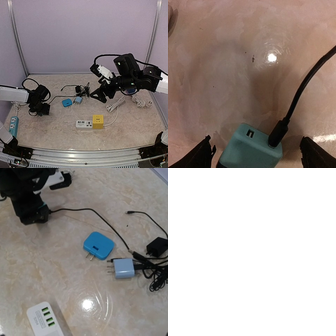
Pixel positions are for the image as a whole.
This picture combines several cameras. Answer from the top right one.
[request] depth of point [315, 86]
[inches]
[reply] about 3.6 in
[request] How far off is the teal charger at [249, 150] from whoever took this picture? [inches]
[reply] about 3.0 in
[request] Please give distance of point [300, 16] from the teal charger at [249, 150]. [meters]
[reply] about 0.112 m
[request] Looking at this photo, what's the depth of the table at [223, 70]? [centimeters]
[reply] about 10.3 cm
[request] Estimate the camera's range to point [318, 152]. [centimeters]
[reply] about 6.5 cm
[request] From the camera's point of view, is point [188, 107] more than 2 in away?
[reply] yes
